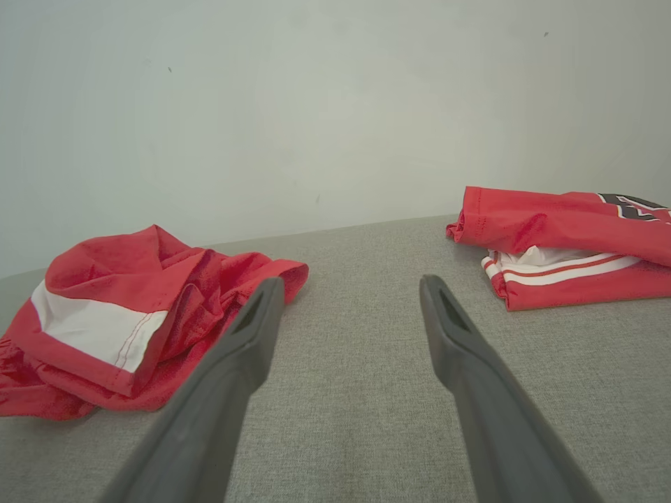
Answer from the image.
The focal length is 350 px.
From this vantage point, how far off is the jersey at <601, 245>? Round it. about 25 cm
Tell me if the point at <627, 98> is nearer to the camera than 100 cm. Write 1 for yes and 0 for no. 1
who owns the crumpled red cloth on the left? can't tell from the photo
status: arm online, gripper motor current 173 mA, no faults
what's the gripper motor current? 173 mA
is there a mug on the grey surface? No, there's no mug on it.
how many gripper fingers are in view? two
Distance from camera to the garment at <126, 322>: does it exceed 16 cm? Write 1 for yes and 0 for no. 1
